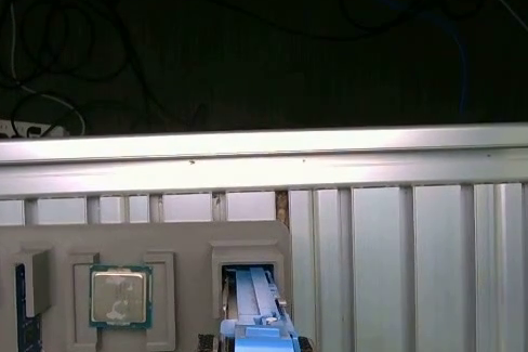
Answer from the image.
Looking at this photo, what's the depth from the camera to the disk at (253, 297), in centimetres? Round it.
Approx. 18 cm

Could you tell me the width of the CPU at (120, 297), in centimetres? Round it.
Approx. 4 cm

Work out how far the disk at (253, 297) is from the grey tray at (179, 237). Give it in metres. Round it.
Approx. 0.09 m

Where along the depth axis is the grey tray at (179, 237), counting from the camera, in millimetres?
Approx. 264 mm

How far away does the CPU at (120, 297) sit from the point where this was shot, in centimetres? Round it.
Approx. 25 cm

